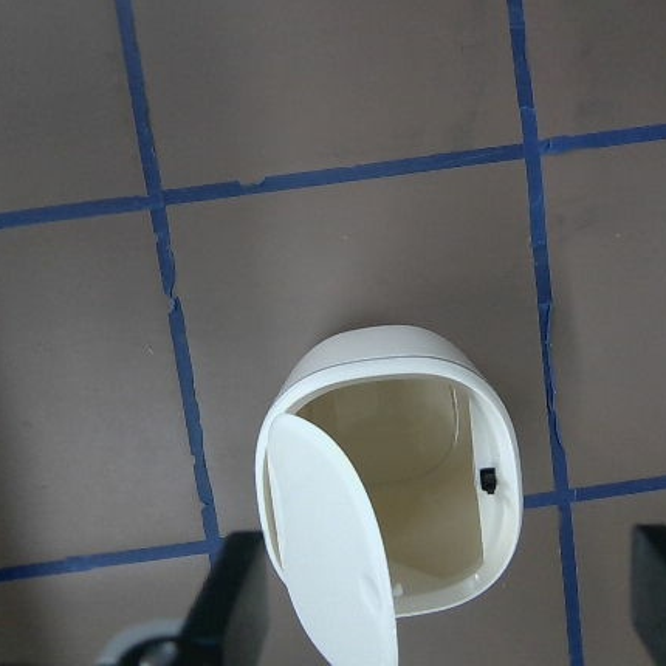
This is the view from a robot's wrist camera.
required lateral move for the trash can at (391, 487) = left
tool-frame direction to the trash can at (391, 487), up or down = down
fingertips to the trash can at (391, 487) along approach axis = 31.1 centimetres
